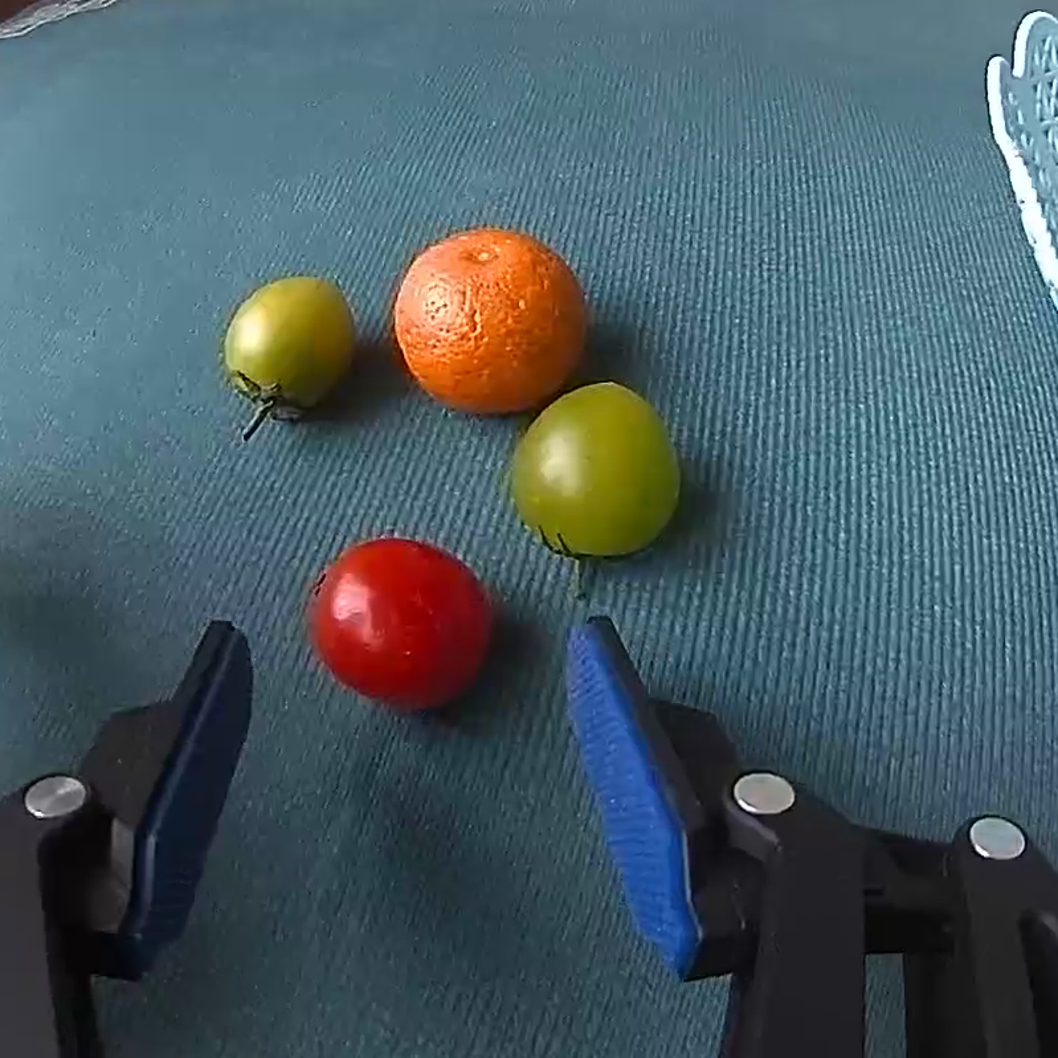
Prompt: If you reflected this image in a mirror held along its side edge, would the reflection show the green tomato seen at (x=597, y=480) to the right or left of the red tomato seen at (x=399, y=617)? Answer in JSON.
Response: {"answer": "left"}

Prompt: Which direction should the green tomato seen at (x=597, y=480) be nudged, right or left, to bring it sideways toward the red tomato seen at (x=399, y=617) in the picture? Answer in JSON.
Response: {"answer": "left"}

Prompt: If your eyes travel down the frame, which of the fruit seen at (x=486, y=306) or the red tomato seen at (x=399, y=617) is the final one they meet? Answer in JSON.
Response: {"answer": "the red tomato"}

